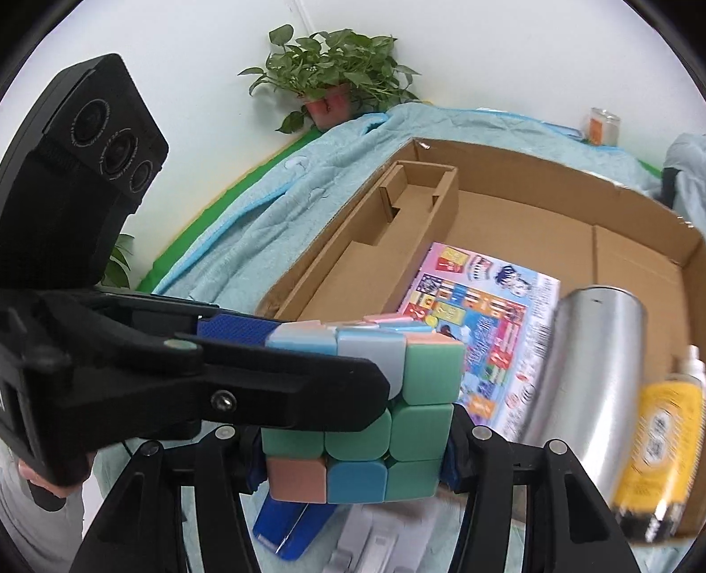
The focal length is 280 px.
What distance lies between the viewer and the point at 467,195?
319 mm

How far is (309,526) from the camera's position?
0.14m

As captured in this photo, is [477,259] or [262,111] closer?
[477,259]

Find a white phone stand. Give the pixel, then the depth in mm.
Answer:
(379, 546), 129 mm

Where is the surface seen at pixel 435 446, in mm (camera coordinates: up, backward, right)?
(-49, -72, 26)

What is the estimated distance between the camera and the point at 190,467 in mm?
57

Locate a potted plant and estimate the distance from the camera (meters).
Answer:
(331, 83), 0.610 meters

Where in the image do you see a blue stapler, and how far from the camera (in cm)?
(290, 523), 14.7 cm

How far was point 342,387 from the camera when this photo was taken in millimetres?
60

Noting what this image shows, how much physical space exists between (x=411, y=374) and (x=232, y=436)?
0.06 metres

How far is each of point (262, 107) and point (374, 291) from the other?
84.9 cm

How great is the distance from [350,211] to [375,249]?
0.138ft

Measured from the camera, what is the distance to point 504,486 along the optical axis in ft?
0.16

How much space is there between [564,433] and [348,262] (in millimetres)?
205

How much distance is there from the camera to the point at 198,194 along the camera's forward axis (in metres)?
0.70

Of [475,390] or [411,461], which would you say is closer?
[411,461]

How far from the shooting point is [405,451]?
0.07 meters

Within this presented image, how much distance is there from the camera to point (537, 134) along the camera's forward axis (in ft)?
1.42

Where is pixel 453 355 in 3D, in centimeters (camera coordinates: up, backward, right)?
(-1.9, -7.2, 2.8)
